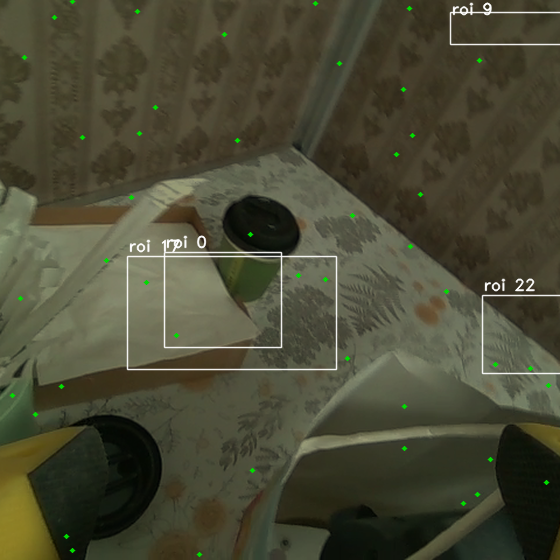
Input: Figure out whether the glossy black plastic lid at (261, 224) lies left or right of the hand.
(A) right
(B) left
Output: (B)
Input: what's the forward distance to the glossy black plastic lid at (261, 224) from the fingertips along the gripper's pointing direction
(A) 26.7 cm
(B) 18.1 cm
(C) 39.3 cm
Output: (C)
